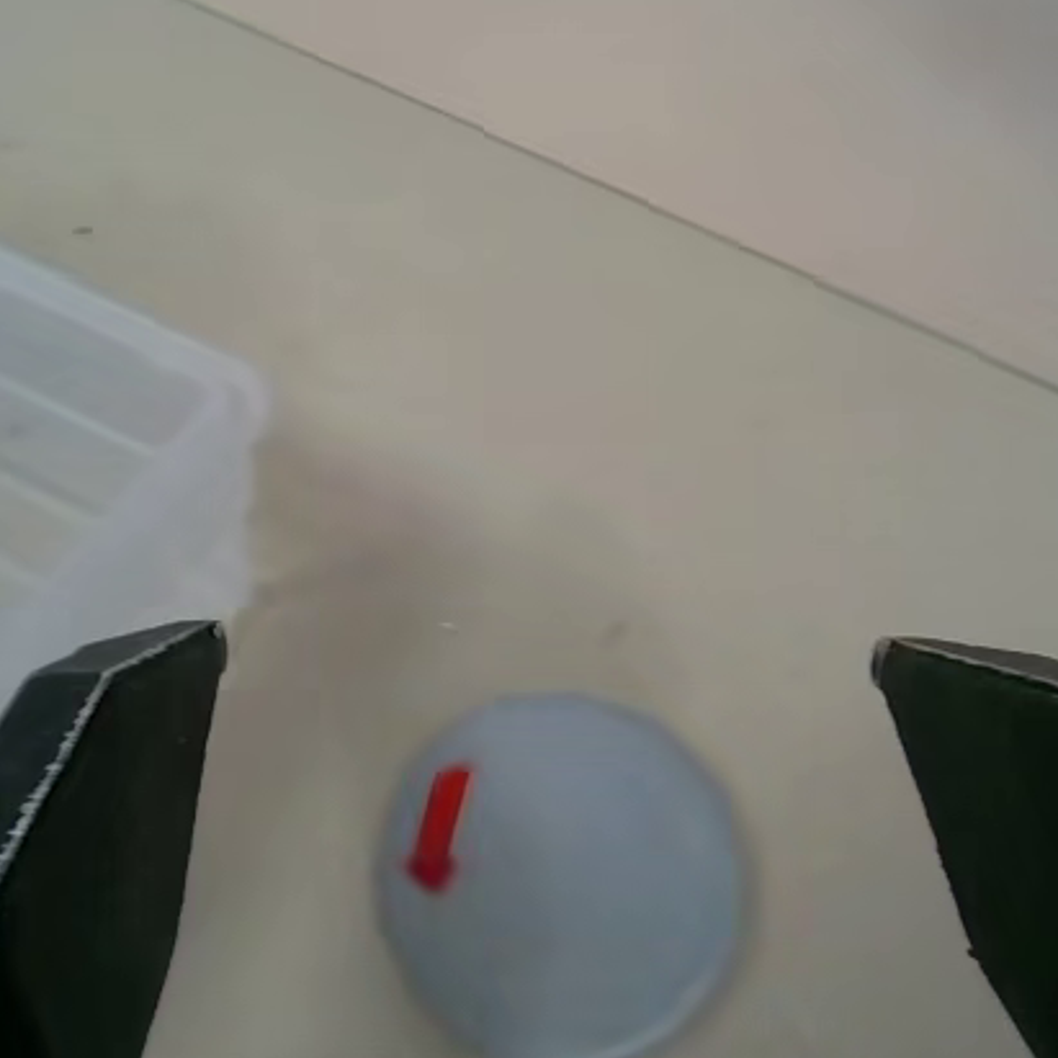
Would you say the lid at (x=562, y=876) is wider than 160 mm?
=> No.
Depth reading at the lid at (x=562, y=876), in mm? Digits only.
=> 259
